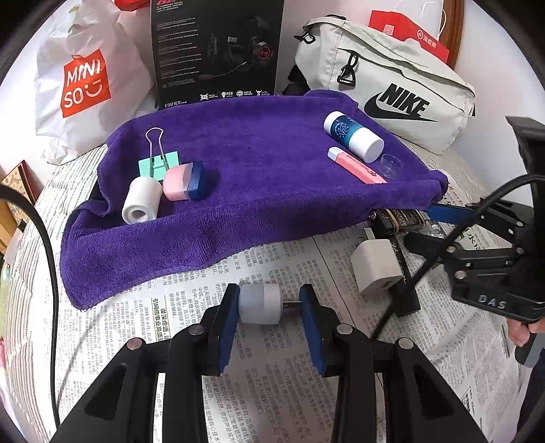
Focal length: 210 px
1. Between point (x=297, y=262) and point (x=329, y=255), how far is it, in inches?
Approximately 1.0 in
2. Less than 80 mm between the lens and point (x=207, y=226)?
No
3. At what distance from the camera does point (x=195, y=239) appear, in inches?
Approximately 4.7 in
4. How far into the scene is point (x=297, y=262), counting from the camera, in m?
Approximately 0.143 m
